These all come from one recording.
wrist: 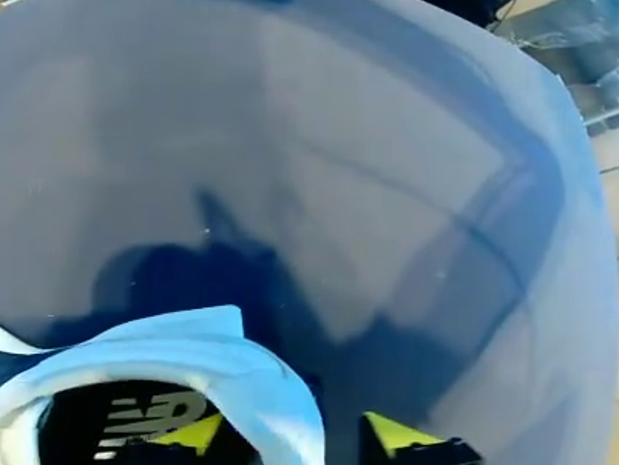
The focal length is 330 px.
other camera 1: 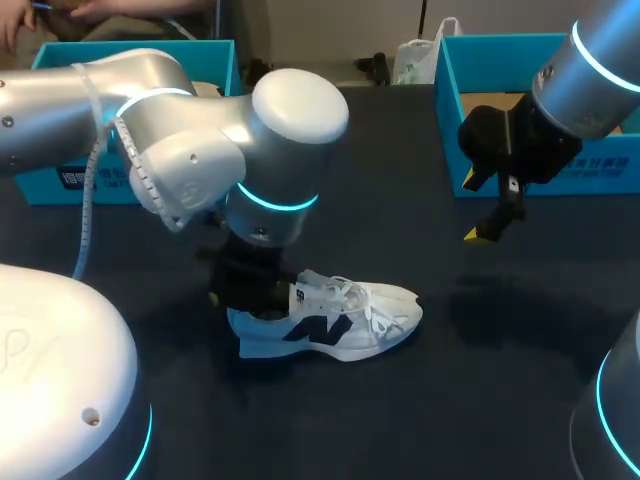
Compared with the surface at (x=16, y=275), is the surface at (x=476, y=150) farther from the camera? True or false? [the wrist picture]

true

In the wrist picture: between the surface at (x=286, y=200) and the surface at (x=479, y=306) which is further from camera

the surface at (x=479, y=306)

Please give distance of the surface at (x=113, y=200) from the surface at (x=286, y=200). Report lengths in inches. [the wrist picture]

4.1 inches

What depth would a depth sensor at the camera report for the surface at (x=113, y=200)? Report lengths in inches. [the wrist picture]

6.4 inches

